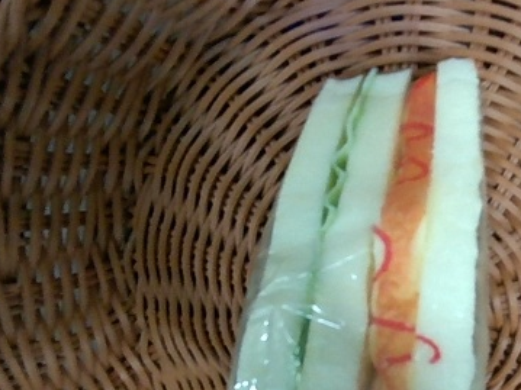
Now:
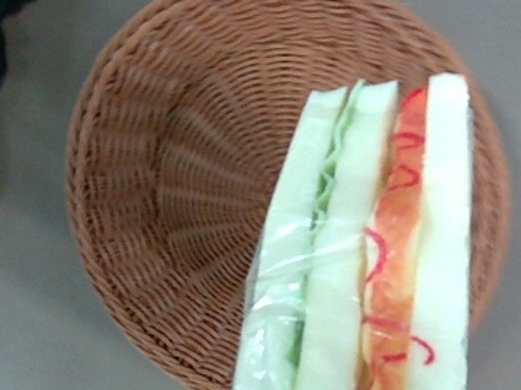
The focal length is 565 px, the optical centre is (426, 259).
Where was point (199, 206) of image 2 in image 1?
[218, 250]
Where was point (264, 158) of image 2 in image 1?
hidden
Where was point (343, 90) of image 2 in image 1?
moved
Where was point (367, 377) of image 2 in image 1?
moved
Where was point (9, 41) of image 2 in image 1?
out of view
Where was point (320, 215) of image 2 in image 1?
moved
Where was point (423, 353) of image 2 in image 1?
moved
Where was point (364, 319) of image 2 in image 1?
moved
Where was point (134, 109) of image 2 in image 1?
[138, 16]
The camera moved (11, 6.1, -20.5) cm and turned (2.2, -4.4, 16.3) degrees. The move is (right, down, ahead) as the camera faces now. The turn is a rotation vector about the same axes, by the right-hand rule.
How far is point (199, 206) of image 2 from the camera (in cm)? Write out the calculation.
In image 1: (218, 250)
Lens distortion: small
With the camera's turn undone = (218, 250) rotated by (-2.2, 4.4, -16.3) degrees = (274, 323)
Parallax in y = 323 - 206 = 117 px
Pixels from centre = 323 - 259 = 64 px
Depth = (focal length * move down - pixels from centre * move ahead) / parallax = (565 * 6.1 - 64 * (-20.5)) / 117 = (3446.5 - (-1312)) / 117 = 4758.5 / 117 = 40.7 cm
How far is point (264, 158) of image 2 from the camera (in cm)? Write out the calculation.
In image 1: hidden, so can't triangulate
Estimated depth ~ 39.6 cm
